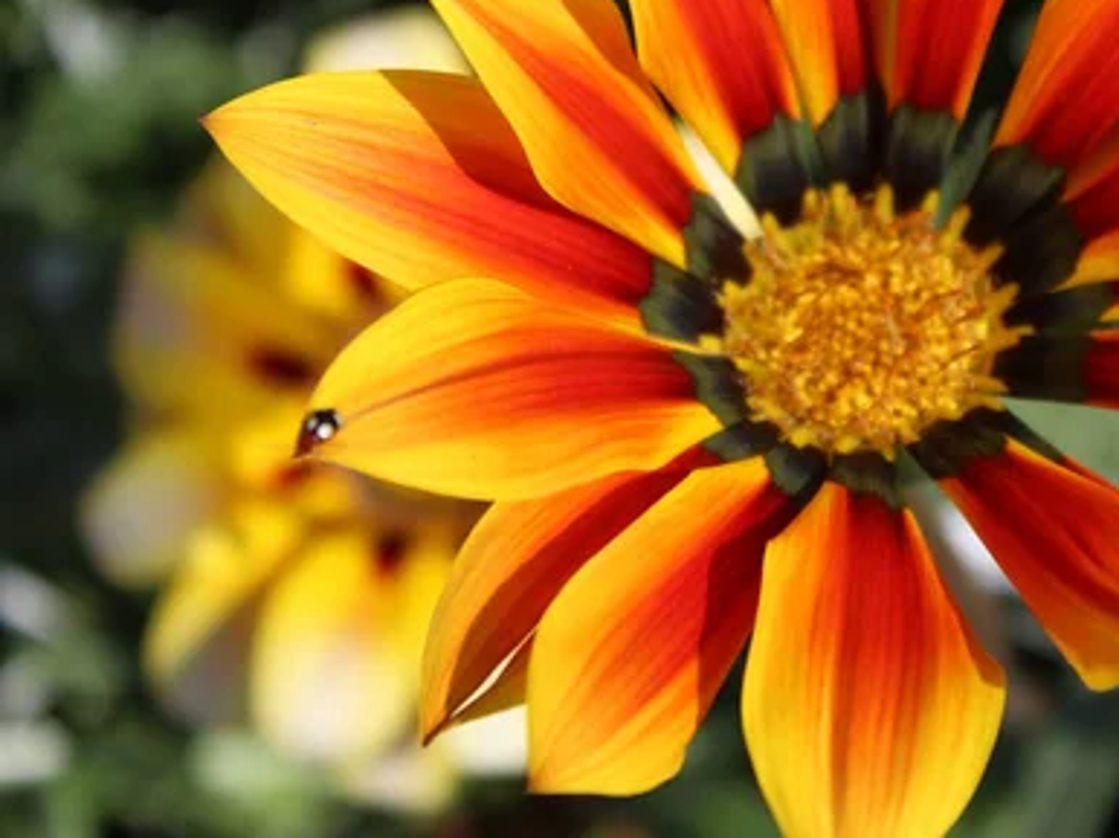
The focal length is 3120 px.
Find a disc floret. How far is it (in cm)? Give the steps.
Pixel: (865, 323)
Opposite edges: (723, 340), (1007, 308)
Size in pixels = √((1007 − 723)² + (340 − 308)²) = 286 px
True size ≈ 2.0 cm
Distance from the camera = focal length × true size / size in pixels = 3120 × 2.0 / 286 = 21.8 cm
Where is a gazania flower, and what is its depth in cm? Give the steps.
Pixel: (259, 514)
Opposite edges: (305, 758), (323, 39)
Size in pixels = √((323 − 305)² + (758 − 39)²) = 719 px
True size ≈ 5.7 cm
Distance from the camera = focal length × true size / size in pixels = 3120 × 5.7 / 719 = 24.7 cm
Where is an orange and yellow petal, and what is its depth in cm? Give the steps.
Pixel: (421, 184)
Opposite edges: (230, 102), (647, 282)
Size in pixels = √((647 − 230)² + (282 − 102)²) = 454 px
True size ≈ 2.7 cm
Distance from the camera = focal length × true size / size in pixels = 3120 × 2.7 / 454 = 18.6 cm
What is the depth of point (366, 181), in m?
0.185
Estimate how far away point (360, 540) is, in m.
0.246
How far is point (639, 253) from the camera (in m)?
0.204
